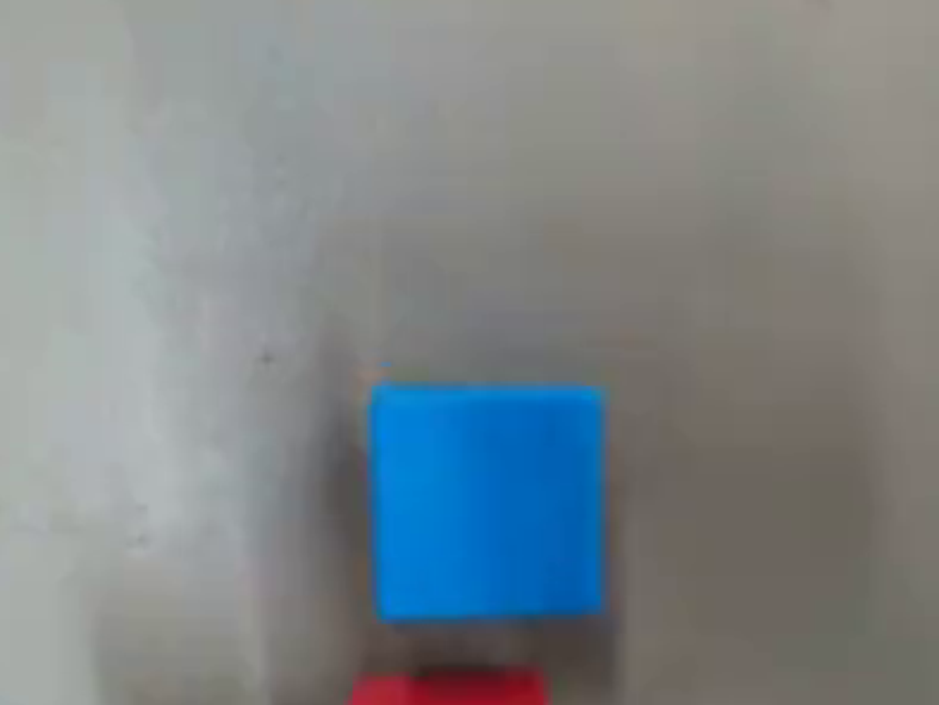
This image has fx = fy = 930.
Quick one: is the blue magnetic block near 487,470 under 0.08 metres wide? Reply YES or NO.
YES
